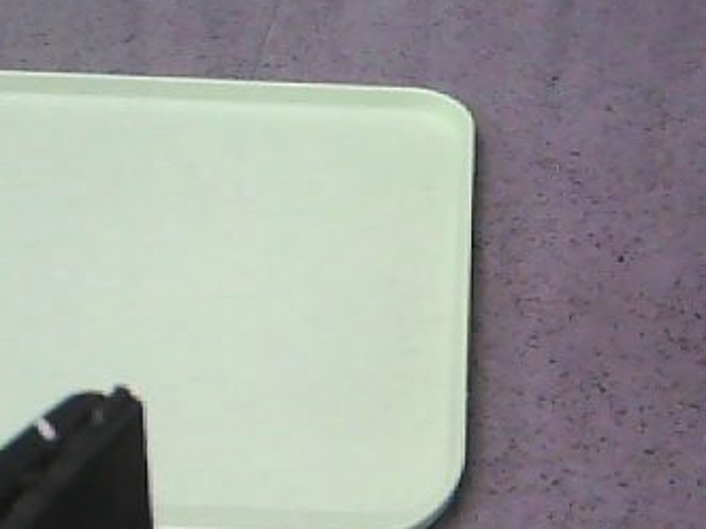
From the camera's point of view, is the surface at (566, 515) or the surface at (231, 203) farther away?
surface at (231, 203)

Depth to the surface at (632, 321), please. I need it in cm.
41.3

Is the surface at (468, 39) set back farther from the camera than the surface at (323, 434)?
yes

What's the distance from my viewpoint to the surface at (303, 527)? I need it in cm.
34.4

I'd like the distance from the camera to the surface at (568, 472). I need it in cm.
36.1

